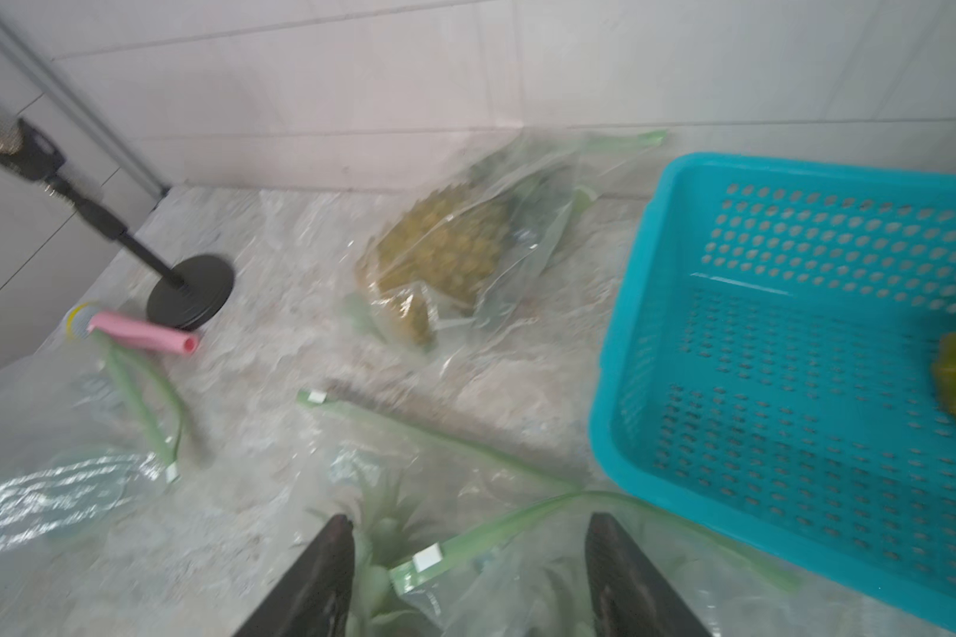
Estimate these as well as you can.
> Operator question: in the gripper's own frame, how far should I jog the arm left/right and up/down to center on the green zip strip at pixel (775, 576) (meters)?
It's 0.202 meters right and 0.179 meters down in the gripper's frame.
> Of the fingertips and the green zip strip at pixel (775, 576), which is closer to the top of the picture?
The fingertips are nearer the top of the picture than the green zip strip at pixel (775, 576).
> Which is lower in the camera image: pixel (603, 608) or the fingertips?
In the camera image, pixel (603, 608) appears lower than the fingertips.
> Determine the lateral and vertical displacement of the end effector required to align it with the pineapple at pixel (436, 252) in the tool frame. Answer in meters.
To line the gripper up with the pineapple at pixel (436, 252) in its own frame, it should move 0.029 meters left and 0.023 meters down.
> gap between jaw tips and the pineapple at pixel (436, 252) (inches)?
Something like 9.9 inches.
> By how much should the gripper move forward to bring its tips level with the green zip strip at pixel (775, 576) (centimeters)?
Close to 9.9 centimeters.
